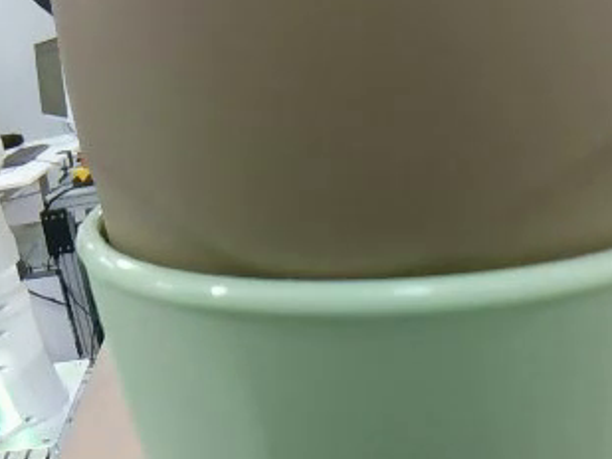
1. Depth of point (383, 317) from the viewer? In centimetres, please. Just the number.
6.0
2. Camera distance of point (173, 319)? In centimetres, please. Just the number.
6.7
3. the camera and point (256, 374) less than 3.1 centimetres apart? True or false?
false
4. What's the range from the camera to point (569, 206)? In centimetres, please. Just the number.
6.1
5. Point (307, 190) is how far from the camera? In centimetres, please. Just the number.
6.1
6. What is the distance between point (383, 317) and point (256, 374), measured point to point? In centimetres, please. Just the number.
1.4
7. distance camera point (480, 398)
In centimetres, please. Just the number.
6.2
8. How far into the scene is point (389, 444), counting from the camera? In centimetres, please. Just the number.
6.4
